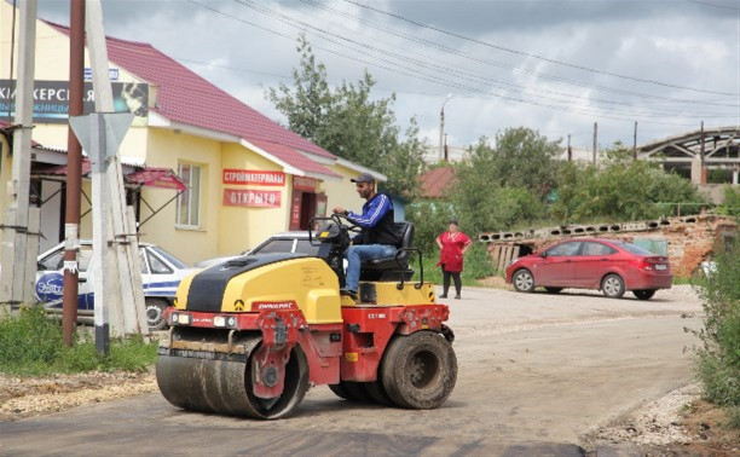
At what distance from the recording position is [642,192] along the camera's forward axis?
179 ft

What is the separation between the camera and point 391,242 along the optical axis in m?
11.5

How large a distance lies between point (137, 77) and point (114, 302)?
44.3ft

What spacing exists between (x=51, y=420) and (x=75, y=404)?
1080 millimetres

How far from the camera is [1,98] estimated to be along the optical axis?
28.8 metres

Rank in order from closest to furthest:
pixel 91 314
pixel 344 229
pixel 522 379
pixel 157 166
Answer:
pixel 344 229 → pixel 522 379 → pixel 91 314 → pixel 157 166

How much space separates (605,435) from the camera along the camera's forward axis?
32.9 feet

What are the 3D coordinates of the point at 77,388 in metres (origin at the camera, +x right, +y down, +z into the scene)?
(-3.12, 1.71, 12.32)

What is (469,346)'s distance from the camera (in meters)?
18.2

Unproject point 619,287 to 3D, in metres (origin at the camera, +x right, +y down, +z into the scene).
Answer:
(6.70, 1.57, 30.91)

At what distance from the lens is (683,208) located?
58219mm

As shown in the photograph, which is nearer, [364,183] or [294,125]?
[364,183]

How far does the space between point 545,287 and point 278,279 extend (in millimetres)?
22907

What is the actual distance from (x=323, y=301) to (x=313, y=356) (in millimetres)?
510

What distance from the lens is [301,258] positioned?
10672 mm

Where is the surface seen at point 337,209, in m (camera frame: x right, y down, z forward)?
(-0.30, -0.18, 10.89)

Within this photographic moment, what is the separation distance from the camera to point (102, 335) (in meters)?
13.7

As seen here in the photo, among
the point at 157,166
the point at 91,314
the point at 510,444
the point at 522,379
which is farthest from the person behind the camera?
the point at 157,166

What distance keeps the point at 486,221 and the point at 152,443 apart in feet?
134

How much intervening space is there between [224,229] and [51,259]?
12.5m

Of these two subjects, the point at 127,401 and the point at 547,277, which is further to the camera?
the point at 547,277

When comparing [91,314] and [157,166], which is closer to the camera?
[91,314]

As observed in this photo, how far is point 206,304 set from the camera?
10.3m
